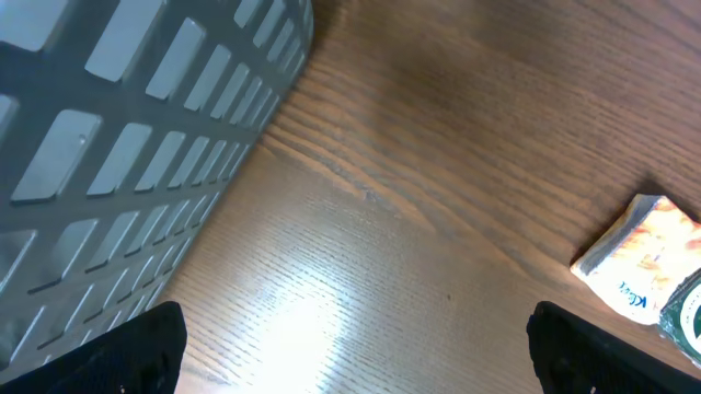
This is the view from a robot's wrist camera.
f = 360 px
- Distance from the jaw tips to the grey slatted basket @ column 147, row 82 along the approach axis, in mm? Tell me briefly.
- 49 mm forward.
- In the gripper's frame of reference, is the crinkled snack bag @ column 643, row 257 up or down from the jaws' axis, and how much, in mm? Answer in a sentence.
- You'd move 65 mm down.
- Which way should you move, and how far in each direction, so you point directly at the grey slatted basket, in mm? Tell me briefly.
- Just 67 mm left and 55 mm up.
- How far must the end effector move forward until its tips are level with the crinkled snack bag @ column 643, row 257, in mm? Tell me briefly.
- 120 mm along the approach axis.
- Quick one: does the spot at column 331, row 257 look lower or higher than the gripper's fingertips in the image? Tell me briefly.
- In the image, the spot at column 331, row 257 appears higher than the gripper's fingertips.
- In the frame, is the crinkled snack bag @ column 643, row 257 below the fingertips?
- No.
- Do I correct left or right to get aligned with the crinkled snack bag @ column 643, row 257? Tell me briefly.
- Right, judging by the image.
